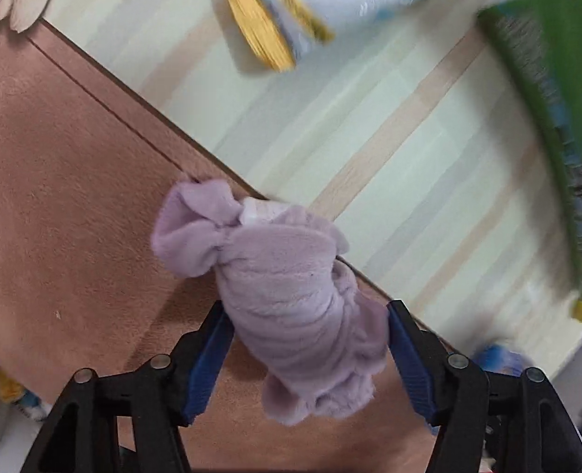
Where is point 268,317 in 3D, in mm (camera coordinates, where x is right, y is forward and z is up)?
(-7, 89, -26)

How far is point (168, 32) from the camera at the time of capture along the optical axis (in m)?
0.096

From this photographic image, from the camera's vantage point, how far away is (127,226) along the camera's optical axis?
0.123m

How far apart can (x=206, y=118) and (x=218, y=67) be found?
0.077ft

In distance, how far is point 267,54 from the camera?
0.280 ft

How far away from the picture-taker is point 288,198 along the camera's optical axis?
0.130 metres

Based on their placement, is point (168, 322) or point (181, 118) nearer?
point (181, 118)

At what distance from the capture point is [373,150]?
127 mm

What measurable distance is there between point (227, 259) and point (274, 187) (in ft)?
0.163

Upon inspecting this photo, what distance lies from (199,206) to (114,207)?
0.196 ft

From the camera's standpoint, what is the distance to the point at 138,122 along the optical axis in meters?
0.108

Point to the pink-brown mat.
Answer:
(27, 169)

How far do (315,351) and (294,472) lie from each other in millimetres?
278

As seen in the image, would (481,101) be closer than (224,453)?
Yes

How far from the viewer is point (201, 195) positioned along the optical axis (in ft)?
0.313

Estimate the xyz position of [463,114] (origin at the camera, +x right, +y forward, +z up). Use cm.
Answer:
(9.4, 12.6, 6.7)

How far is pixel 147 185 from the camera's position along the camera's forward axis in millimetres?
119

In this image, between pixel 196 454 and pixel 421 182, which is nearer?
pixel 421 182
